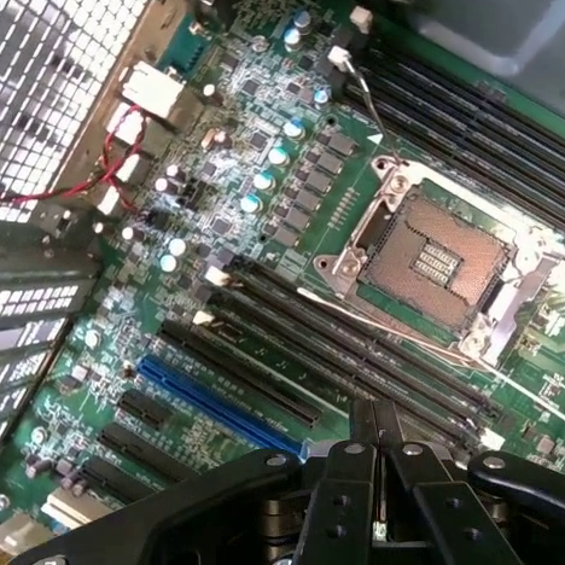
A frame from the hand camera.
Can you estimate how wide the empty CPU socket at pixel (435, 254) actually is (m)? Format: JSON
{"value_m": 0.058}
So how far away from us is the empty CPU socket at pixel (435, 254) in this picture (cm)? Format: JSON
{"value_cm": 23.2}
